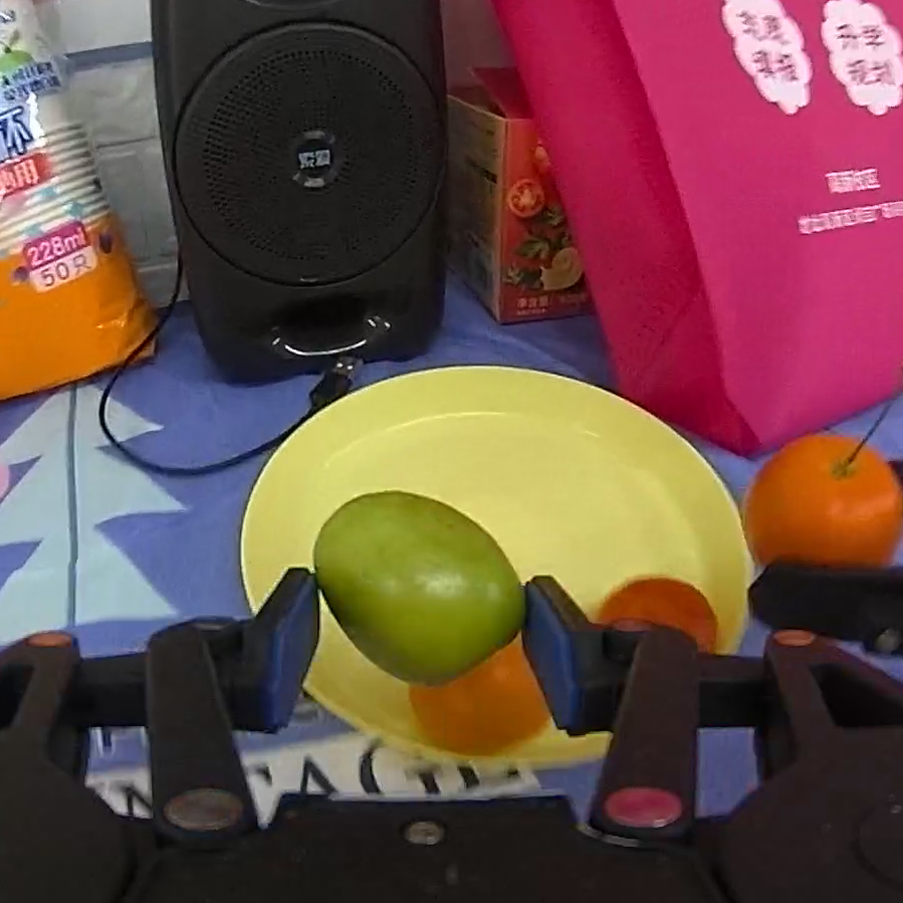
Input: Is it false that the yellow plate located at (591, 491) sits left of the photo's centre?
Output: yes
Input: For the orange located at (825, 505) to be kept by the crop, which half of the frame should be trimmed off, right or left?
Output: left
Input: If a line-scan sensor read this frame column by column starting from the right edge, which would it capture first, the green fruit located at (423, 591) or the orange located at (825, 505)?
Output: the orange
